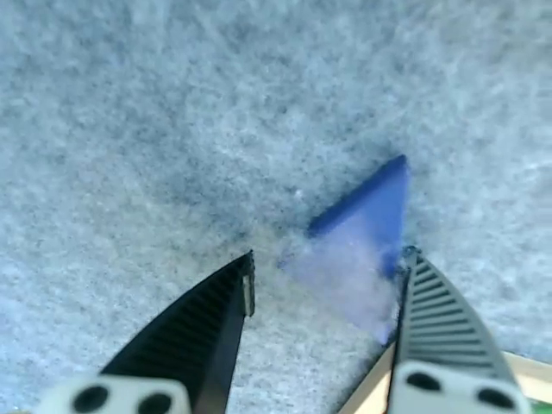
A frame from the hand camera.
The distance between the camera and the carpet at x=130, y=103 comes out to 9 centimeters.
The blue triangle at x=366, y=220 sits 10 centimeters from the camera.
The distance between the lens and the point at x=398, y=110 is 8 centimeters.
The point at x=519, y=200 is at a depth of 9 centimeters.
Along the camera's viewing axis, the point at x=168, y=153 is 10 centimeters out.
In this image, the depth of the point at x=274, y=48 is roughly 8 centimeters.
